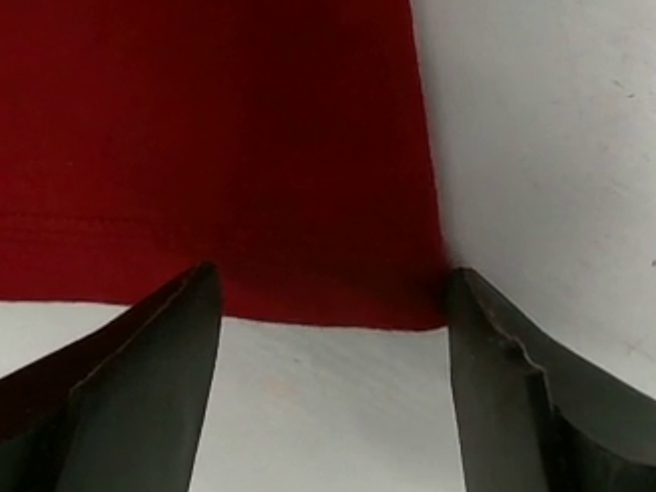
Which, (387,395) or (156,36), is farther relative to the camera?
(387,395)

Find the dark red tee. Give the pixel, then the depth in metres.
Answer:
(86, 10), 0.129 metres

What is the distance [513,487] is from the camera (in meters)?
0.087

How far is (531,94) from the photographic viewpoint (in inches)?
4.75

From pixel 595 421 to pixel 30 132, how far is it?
11.4cm

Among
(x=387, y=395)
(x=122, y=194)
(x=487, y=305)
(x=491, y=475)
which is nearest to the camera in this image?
(x=491, y=475)

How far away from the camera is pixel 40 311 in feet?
0.616

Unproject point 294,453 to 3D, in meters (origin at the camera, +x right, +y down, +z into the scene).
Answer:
(-0.008, 0.051, 0.195)

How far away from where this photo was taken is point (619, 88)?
0.381 ft

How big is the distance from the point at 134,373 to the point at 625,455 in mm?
58

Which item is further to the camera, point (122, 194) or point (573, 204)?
point (122, 194)

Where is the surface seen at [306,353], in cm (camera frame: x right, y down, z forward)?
(-0.5, 2.3, 17.2)

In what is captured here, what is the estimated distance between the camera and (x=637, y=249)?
13.3cm

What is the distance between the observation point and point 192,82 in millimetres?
133

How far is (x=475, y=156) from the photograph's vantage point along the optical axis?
0.428 feet

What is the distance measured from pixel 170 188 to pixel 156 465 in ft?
0.191

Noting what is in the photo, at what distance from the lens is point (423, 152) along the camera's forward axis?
0.131 metres
